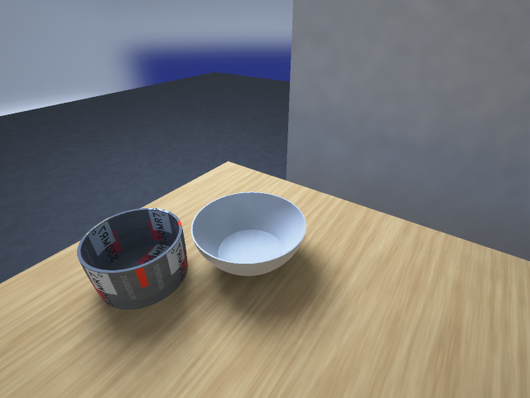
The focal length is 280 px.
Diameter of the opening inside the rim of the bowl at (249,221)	15.2 centimeters
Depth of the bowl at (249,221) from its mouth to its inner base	5.2 centimeters
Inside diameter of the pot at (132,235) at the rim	11.3 centimeters
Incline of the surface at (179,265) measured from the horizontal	87°
